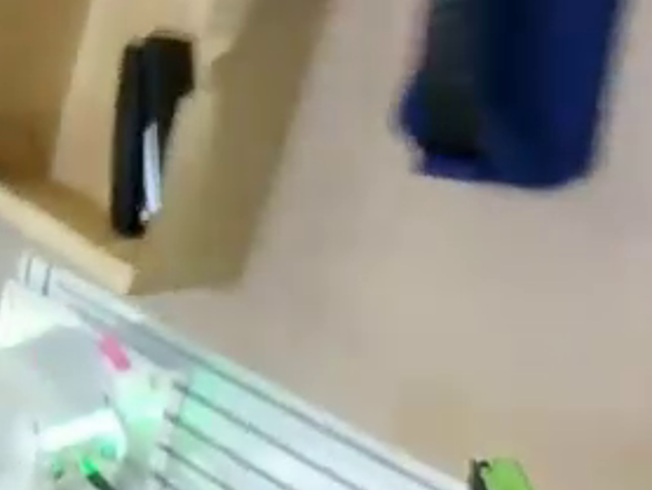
the spot at pixel (34, 214) range from camera ... 45.8 centimeters
nearer of the spot at pixel (449, 90) and the spot at pixel (144, 87) ... the spot at pixel (449, 90)
camera-to-spot at pixel (216, 219) distance ... 44.0 centimeters
the spot at pixel (528, 331) depth estimate ... 39.3 centimeters
the spot at pixel (144, 134) depth ... 48.6 centimeters
camera-to-spot at pixel (409, 17) distance ... 41.9 centimeters
